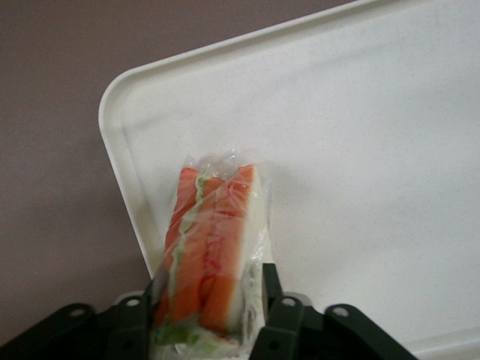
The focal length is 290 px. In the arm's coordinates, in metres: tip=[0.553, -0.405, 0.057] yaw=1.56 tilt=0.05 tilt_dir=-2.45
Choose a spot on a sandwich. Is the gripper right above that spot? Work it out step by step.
Sandwich: pixel (214, 233)
Where the gripper would land: (220, 277)
Gap right in the picture ≈ -0.002 m
Gap up in the picture ≈ 0.027 m
Picture right, in the arm's axes = (cos(yaw), sin(yaw)) = (cos(1.56), sin(1.56)) = (0.011, 1.000)
Picture up, in the arm's axes = (-sin(yaw), cos(yaw)) = (-1.000, 0.011)
Move = gap right · picture right + gap up · picture up = -0.002 · (0.011, 1.000) + 0.027 · (-1.000, 0.011) = (-0.027, -0.002) m
Goal = tip + move = (0.553, -0.405) + (-0.027, -0.002) = (0.526, -0.407) m
Distance to move = √((-0.027)² + (-0.002)²) = 0.027 m
Lined up (within 0.02 m)? 0.027 ≥ 0.02, so no
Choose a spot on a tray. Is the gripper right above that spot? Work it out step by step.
Tray: pixel (360, 135)
Where the gripper would land: (220, 277)
Gap right in the picture ≈ 0.093 m
Gap up in the picture ≈ 0.080 m
Picture right, in the arm's axes = (cos(yaw), sin(yaw)) = (cos(1.56), sin(1.56)) = (0.011, 1.000)
Picture up, in the arm's axes = (-sin(yaw), cos(yaw)) = (-1.000, 0.011)
Move = gap right · picture right + gap up · picture up = 0.093 · (0.011, 1.000) + 0.080 · (-1.000, 0.011) = (-0.079, 0.094) m
Goal = tip + move = (0.553, -0.405) + (-0.079, 0.094) = (0.474, -0.311) m
Distance to move = √((-0.079)² + 0.094²) = 0.123 m
Lined up (within 0.02 m)? 0.123 ≥ 0.02, so no
